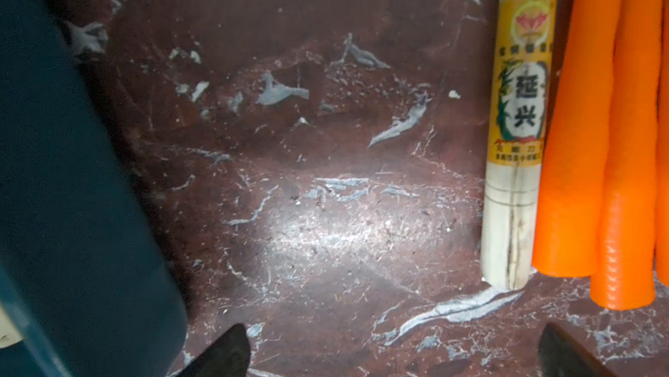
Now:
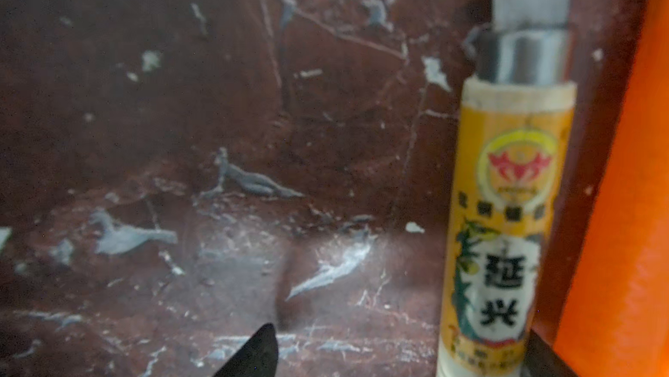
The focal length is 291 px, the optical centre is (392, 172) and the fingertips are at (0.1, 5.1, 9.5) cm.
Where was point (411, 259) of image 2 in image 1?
[450, 119]
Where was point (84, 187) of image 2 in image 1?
[263, 55]
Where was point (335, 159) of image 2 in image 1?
[413, 44]
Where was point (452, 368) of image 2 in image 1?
[496, 173]
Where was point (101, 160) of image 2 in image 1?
[279, 37]
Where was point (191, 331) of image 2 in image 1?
[299, 172]
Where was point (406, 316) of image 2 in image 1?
[443, 165]
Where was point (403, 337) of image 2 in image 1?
[439, 185]
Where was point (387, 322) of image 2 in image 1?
[430, 170]
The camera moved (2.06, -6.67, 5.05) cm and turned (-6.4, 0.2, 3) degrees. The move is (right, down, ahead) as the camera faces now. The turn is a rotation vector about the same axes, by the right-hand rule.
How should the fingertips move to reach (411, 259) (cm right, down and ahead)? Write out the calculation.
Match in image 1: (450, 119)
Lens distortion: small
Corrected for the turn = (450, 119) rotated by (6.4, -0.2, -3) degrees = (447, 82)
Parallax in y = 82 - 259 = -177 px
Pixels from centre = 82 - 172 = -90 px
Depth = (focal length × move down - pixels from centre × move ahead) / parallax = (291 × (-6.67) - (-90) × 5.05) / (-177) = (-1940.97 - (-454.5)) / (-177) = -1486.47 / (-177) = 8.4 cm
Right of the camera ≈ 0.5 cm
Down from the camera ≈ 2.3 cm
From the fingertips = (right, down, depth) - fingertips = (0.5, 2.3, 8.4) - (0.1, 5.1, 9.5) = (0.4, -2.8, -1.1) cm
Is that point where the fingertips would close? no
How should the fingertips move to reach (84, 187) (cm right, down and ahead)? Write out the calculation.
Match in image 1: (263, 55)
Lens distortion: small
Corrected for the turn = (263, 55) rotated by (6.4, -0.2, -3) degrees = (248, 23)
Parallax in x = 248 - 84 = 164 px
Pixels from centre = 248 - 392 = -144 px
Depth = (focal length × move right - pixels from centre × move ahead) / parallax = (291 × 2.06 - (-144) × 5.05) / 164 = (599.46 - (-727.2)) / 164 = 1326.66 / 164 = 8.1 cm
Right of the camera = (x - centre x) × depth / focal length = (84 - 392) × 8.1 / 291 = -8.6 cm
Down from the camera = (y - centre y) × depth / focal length = (187 - 172) × 8.1 / 291 = 0.4 cm
From the fingertips = (right, down, depth) - fingertips = (-8.6, 0.4, 8.1) - (0.1, 5.1, 9.5) = (-8.7, -4.7, -1.4) cm
Is that point where the fingertips would close? no
